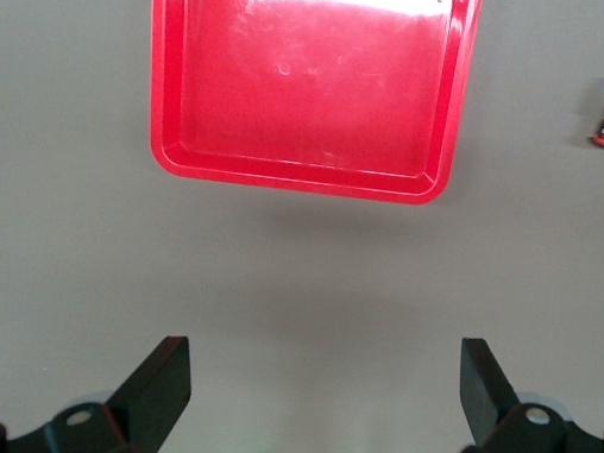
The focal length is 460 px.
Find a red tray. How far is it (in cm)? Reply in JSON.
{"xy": [310, 61], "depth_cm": 50.7}
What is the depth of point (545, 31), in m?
0.504
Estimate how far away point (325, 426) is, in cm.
63.5
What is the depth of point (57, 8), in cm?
49.0
